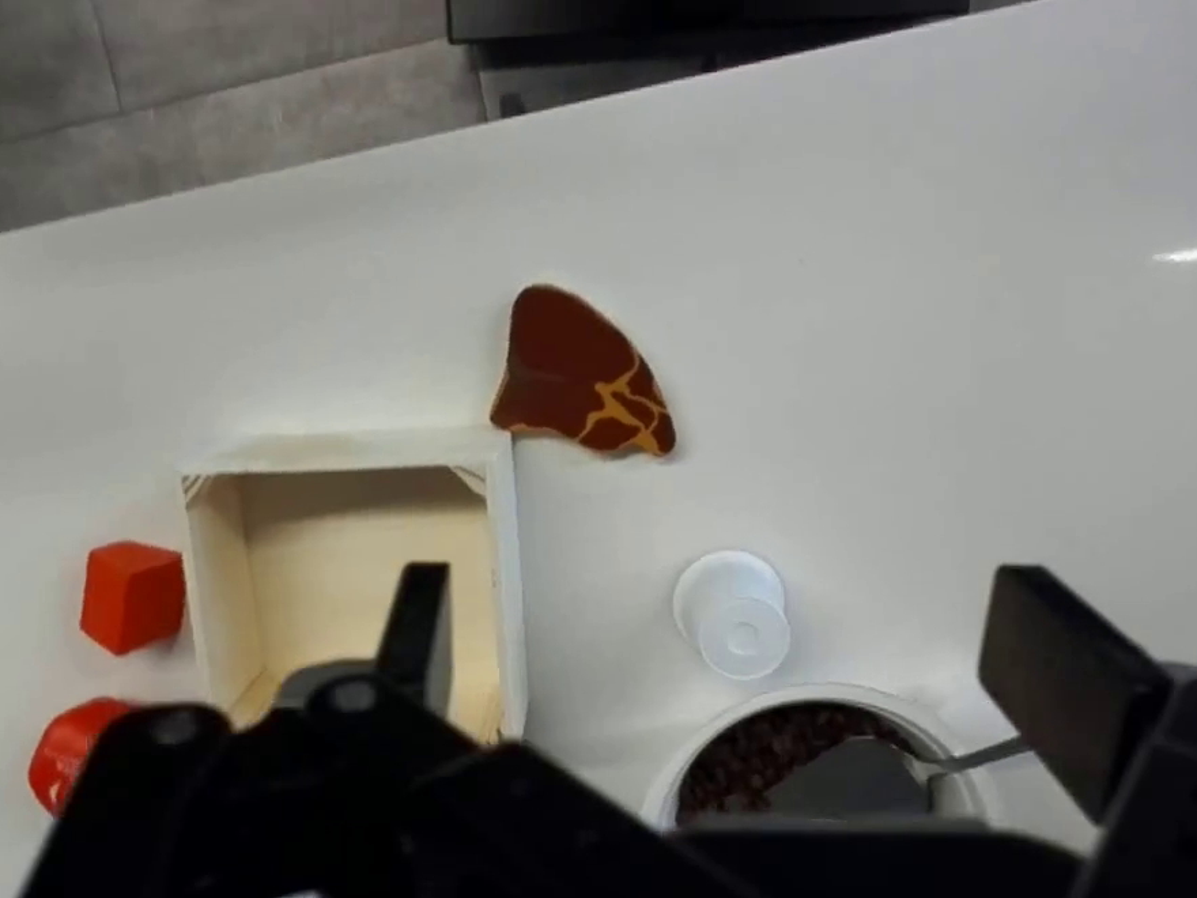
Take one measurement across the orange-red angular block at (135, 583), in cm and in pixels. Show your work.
True size ≈ 4.9 cm
Opposite edges: (127, 652), (140, 545)
Size in the image = √((140 - 127)² + (652 - 545)²) = 108 px
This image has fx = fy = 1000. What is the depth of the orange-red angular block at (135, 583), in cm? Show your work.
Depth = focal length × true size / size in the image = 1000 × 4.9 / 108 = 45.4 cm
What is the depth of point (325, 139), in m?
1.268
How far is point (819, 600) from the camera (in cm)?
45.0
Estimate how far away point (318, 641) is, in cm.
47.5
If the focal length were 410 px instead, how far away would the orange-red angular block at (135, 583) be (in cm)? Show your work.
Depth = focal length × true size / size in the image = 410 × 4.9 / 108 = 18.6 cm
